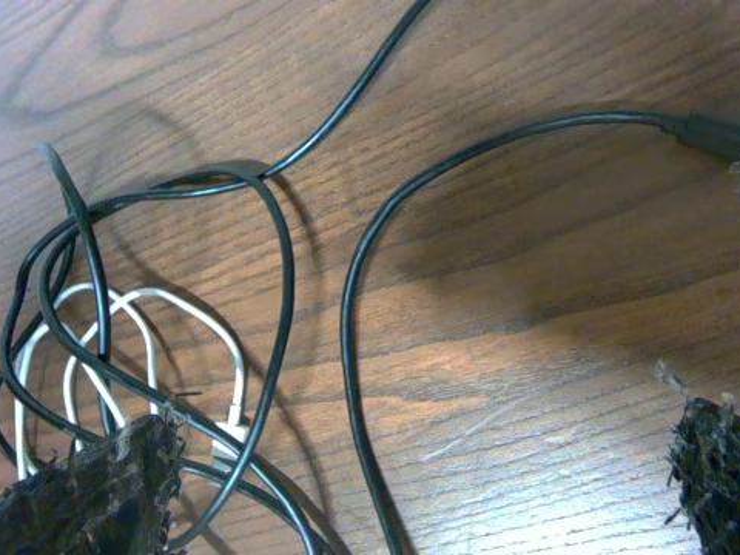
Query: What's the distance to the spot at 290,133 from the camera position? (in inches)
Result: Looks like 9.0 in.
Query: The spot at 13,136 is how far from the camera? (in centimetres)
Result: About 32.3 cm from the camera.
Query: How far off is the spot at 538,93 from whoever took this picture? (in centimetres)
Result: Maybe 17.9 cm.
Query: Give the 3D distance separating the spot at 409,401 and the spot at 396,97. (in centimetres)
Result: Approximately 12.2 cm.
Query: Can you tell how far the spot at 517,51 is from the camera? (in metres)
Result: It's about 0.185 m away.
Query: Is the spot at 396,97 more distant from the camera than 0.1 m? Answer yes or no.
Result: Yes.
